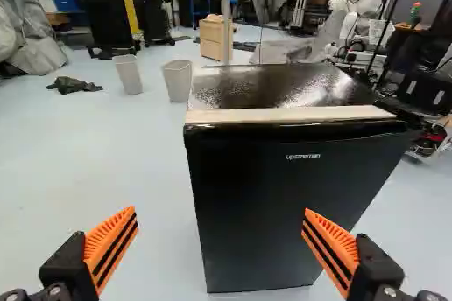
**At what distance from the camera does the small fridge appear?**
1.7 ft.

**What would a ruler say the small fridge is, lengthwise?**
2.8 ft.

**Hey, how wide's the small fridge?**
1.5 ft.

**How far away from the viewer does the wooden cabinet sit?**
10.5 ft.

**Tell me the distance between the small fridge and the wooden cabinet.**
11.1 ft.

